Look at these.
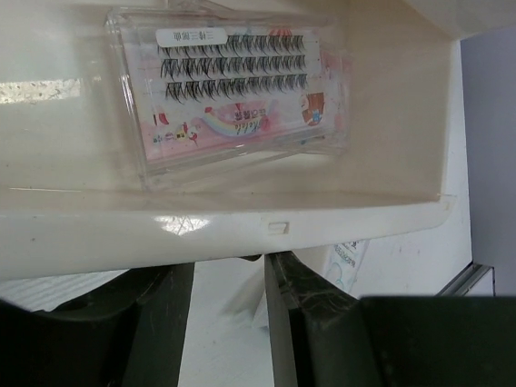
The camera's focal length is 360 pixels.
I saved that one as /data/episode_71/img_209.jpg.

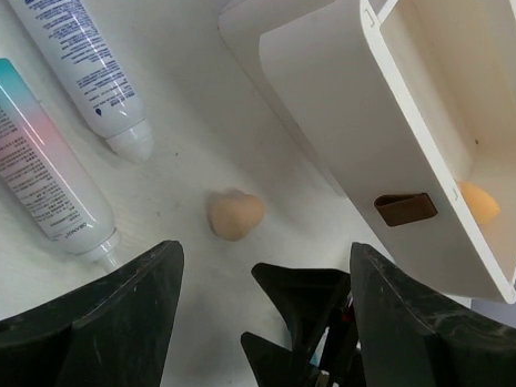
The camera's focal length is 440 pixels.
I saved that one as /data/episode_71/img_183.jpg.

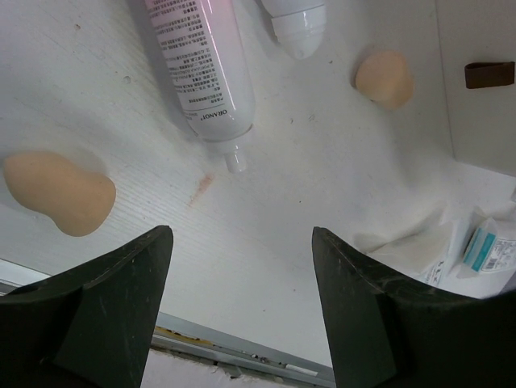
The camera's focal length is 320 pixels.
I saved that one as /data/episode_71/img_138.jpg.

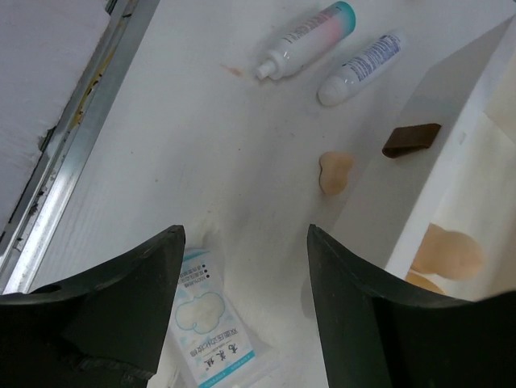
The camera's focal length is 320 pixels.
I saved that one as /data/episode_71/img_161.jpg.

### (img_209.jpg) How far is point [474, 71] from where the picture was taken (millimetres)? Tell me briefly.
It's roughly 607 mm from the lens.

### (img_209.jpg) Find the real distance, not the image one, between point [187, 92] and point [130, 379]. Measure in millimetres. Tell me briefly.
I'd say 124 mm.

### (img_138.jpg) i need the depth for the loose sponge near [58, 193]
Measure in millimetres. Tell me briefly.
164 mm or so.

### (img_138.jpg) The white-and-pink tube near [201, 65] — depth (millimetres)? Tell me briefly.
The depth is 165 mm.

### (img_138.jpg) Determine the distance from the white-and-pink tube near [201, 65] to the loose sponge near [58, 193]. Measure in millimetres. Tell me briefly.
100 mm

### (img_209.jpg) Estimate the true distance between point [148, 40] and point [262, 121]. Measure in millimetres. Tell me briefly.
Approximately 67 mm.

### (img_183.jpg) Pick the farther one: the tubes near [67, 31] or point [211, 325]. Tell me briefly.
Point [211, 325].

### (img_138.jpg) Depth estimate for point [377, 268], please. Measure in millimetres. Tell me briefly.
About 93 mm.

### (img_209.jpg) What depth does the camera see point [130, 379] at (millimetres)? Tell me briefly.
The camera is 67 mm from point [130, 379].

